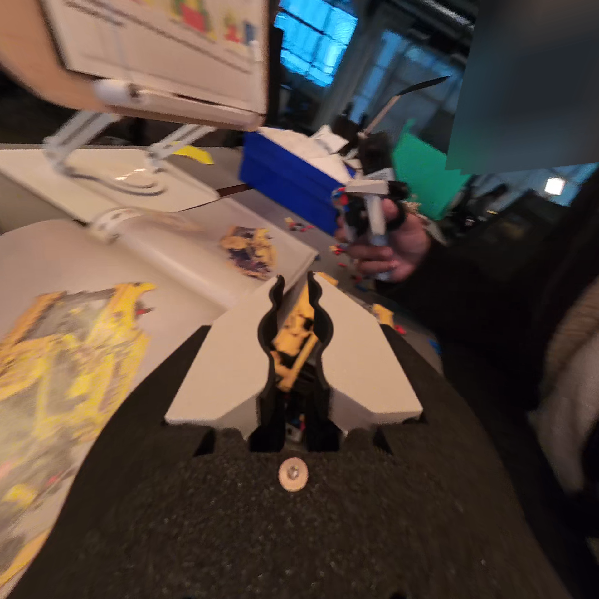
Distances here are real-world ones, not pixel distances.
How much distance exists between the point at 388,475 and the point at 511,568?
0.065 feet

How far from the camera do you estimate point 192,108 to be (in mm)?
252

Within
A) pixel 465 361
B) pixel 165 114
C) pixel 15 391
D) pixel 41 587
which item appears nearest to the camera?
pixel 41 587

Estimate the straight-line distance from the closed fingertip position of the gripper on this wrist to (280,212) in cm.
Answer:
39.5

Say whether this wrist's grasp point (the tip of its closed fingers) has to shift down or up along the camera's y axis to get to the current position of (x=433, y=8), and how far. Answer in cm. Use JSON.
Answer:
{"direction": "up", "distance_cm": 484.0}

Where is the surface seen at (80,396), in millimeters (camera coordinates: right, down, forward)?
(-132, 58, 152)

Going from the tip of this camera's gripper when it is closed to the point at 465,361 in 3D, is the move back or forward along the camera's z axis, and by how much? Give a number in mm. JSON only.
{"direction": "forward", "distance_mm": 210}

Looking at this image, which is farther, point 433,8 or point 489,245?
point 433,8

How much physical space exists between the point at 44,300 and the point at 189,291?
0.311 ft

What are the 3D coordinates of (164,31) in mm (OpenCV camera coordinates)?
(-121, -240, 225)

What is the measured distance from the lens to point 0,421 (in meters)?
0.13

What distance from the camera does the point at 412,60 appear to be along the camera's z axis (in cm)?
499.0

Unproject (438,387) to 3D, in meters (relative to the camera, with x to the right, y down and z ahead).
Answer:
(0.040, 0.025, 0.072)

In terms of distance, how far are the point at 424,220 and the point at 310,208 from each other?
2.704ft

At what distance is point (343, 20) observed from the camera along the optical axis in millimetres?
4764

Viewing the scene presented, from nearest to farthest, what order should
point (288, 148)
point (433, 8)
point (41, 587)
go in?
point (41, 587) < point (288, 148) < point (433, 8)

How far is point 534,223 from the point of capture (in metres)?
1.12

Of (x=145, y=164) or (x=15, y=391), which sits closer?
(x=15, y=391)

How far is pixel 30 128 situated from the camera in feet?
5.03

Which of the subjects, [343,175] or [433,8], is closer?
[343,175]

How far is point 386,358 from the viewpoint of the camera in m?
0.08

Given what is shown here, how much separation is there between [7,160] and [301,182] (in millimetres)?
404

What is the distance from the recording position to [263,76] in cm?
37.6

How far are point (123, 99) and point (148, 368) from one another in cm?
20.8

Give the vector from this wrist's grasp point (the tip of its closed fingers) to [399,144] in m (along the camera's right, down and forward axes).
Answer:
(0.493, -0.750, 1.090)

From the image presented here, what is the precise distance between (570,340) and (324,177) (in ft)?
1.41

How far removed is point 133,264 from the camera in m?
0.22
